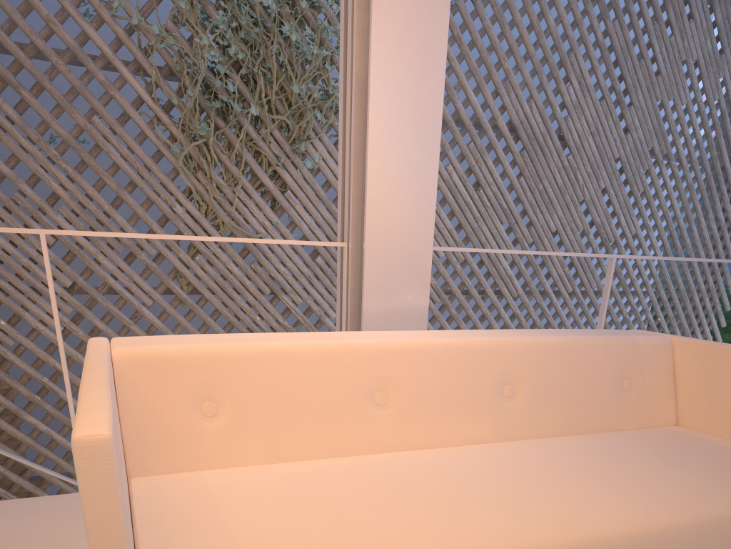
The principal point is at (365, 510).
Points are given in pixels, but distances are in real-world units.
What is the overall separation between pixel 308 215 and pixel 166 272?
149 centimetres

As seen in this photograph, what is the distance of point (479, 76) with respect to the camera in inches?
107

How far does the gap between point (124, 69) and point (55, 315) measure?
162 centimetres

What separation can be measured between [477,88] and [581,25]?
64 centimetres

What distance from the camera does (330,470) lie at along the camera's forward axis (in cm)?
74

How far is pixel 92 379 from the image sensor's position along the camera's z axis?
0.54 m

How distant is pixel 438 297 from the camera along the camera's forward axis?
308 cm

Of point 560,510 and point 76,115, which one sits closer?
point 560,510

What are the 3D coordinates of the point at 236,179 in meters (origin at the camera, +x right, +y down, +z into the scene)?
(-0.53, -1.36, 2.41)

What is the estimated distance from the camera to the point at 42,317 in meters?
2.26

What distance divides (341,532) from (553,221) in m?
3.29

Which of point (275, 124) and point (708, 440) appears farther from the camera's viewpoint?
point (275, 124)

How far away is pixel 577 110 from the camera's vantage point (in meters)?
3.05

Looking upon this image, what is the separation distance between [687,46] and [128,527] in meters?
4.25

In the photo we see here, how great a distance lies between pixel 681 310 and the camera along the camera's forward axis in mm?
3987

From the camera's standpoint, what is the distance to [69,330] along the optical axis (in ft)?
7.77

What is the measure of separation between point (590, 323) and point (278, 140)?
2168mm

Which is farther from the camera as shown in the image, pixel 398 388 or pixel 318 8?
pixel 318 8

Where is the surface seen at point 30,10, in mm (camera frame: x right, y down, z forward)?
(-1128, -1682, 1977)

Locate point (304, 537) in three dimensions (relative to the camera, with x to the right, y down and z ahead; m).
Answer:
(-0.06, 0.03, 0.56)

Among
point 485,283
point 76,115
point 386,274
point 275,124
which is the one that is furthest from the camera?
point 485,283

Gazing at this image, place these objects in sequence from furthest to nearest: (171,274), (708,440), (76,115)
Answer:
(171,274) > (76,115) > (708,440)

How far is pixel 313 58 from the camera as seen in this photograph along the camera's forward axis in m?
2.31
